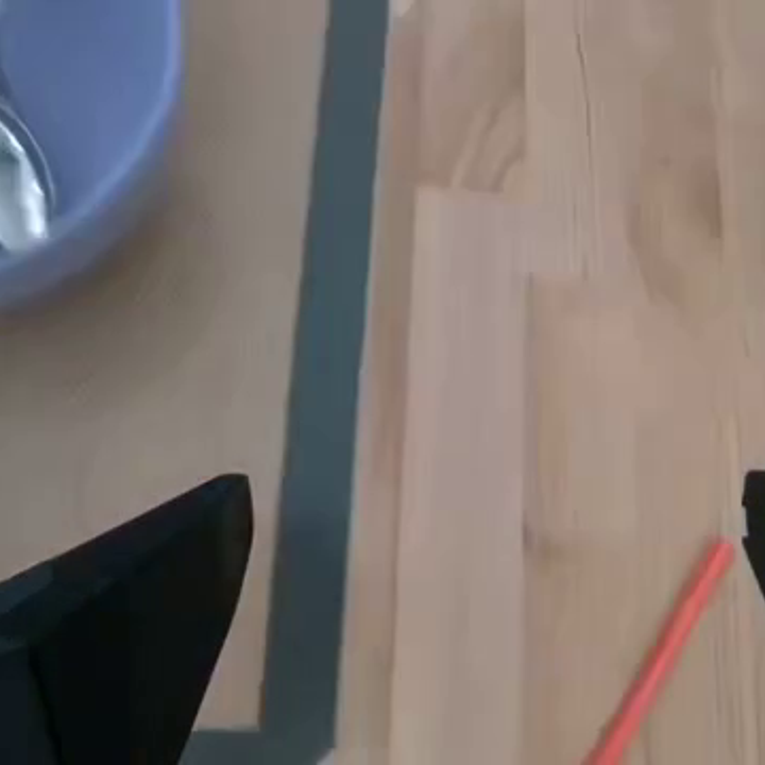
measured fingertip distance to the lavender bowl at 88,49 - 21.6 centimetres
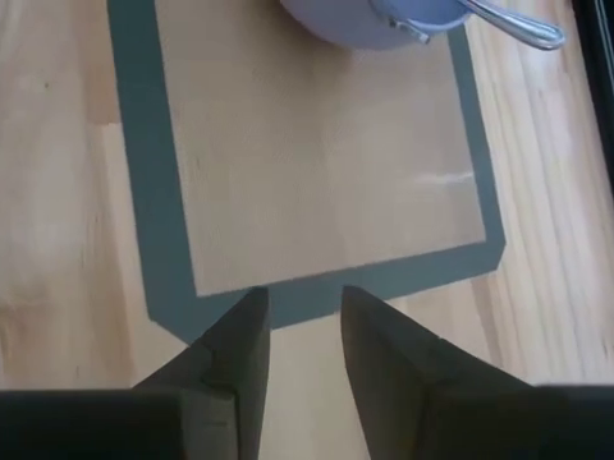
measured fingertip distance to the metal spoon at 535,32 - 20.9 centimetres
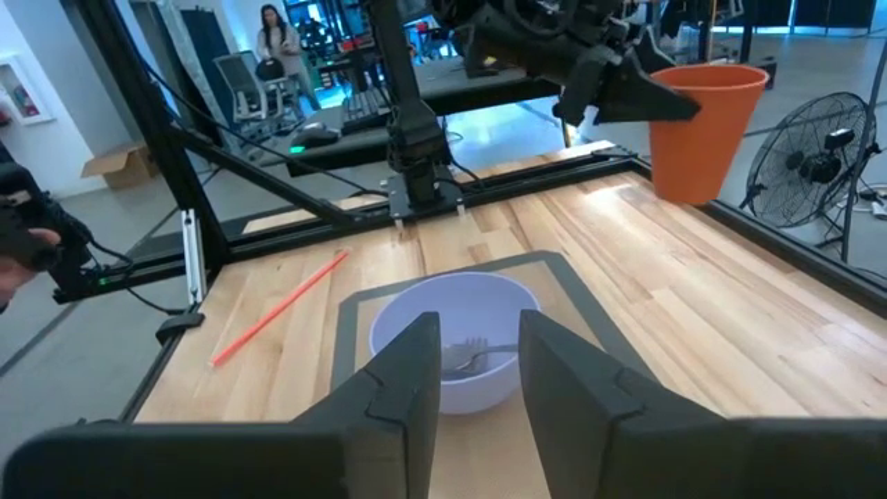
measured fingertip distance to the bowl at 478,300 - 34.1 centimetres
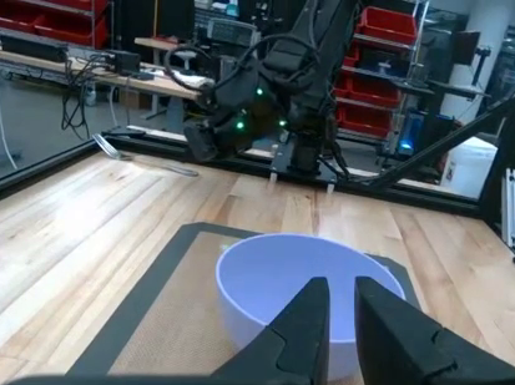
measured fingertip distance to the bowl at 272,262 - 26.6 centimetres
